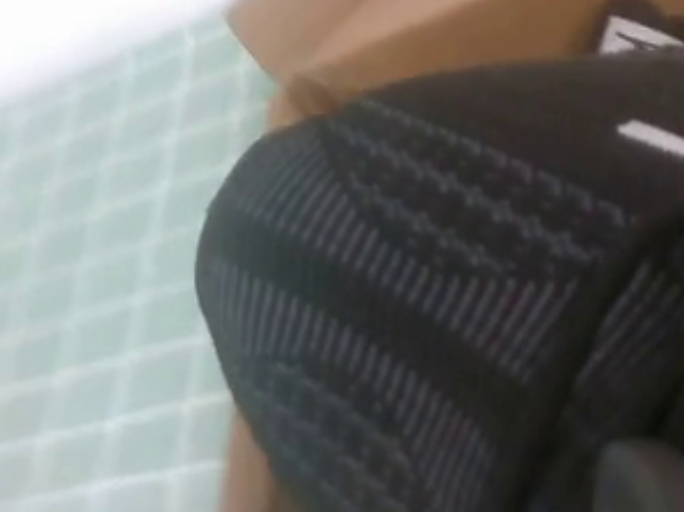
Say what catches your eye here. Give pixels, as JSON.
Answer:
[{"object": "shoe", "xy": [470, 307]}]

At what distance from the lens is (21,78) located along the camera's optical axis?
911 millimetres

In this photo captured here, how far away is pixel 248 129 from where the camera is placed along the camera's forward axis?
2.754ft

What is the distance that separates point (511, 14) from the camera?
0.564 m

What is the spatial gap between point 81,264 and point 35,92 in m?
0.150

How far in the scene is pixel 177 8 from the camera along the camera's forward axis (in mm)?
849

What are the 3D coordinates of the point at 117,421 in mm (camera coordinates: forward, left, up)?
(752, 123, -91)

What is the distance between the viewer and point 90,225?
34.61 inches

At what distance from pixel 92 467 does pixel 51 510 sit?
0.032 m

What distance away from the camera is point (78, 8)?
0.856m

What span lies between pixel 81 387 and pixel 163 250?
0.318ft

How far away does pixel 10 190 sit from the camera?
3.143ft

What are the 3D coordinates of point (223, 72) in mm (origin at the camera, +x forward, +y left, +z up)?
(889, 76, 118)

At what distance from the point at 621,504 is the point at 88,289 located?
0.750m

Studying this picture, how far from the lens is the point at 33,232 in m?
0.911
